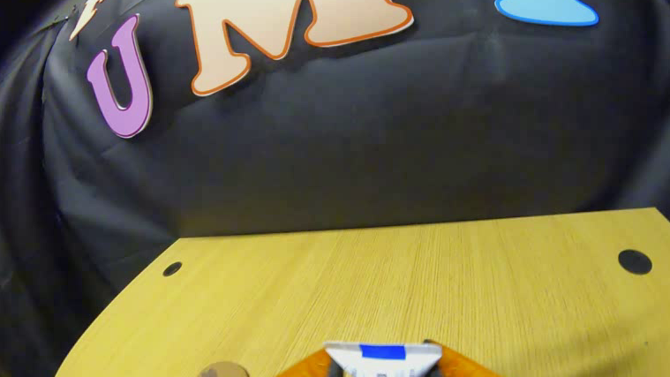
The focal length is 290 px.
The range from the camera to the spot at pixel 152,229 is 59.6 centimeters.
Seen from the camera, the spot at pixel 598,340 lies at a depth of 14.0 centimeters.
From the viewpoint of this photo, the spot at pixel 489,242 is 35.3 centimeters away.
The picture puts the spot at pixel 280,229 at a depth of 55.5 centimeters.
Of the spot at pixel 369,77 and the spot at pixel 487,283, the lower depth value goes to the spot at pixel 487,283.
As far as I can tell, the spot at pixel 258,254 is 51.7 centimeters from the camera.
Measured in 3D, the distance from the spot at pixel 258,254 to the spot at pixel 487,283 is 40.5 centimeters.
